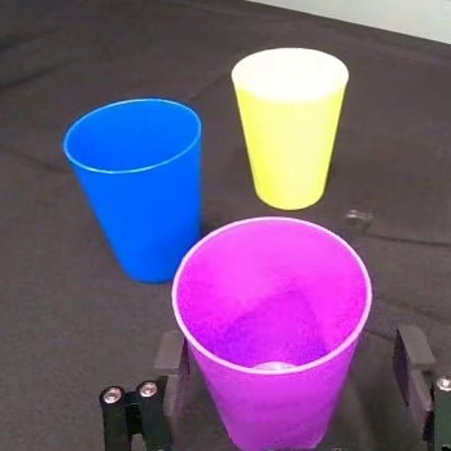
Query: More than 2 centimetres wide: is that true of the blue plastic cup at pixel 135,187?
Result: yes
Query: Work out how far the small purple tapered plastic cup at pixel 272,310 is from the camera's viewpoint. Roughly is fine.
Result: 21 centimetres
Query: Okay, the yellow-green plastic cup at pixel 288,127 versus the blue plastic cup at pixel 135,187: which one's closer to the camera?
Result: the blue plastic cup
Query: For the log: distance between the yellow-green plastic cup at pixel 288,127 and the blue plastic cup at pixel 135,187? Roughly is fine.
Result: 9 centimetres
